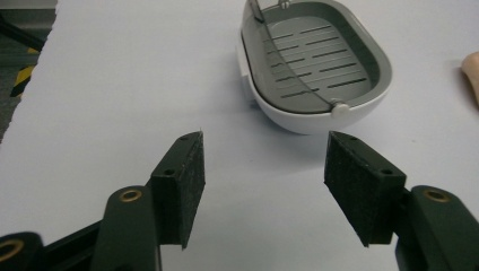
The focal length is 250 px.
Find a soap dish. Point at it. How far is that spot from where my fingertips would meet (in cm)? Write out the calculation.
Where the fingertips would meet: pixel (260, 151), depth ≈ 11.4 cm
Soap dish: pixel (315, 68), depth ≈ 17.7 cm
Ahead = object depth − fingertip depth = 17.7 − 11.4 = 6.3 cm
Right of the fingertips ≈ 4.6 cm
Down from the fingertips ≈ -5.6 cm
Distance = √(ahead² + right² + down²) = √(6.3² + 4.6² + (-5.6)²) = 9.6 cm
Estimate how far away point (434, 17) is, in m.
0.335
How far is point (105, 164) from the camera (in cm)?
15.3
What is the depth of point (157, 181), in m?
0.067
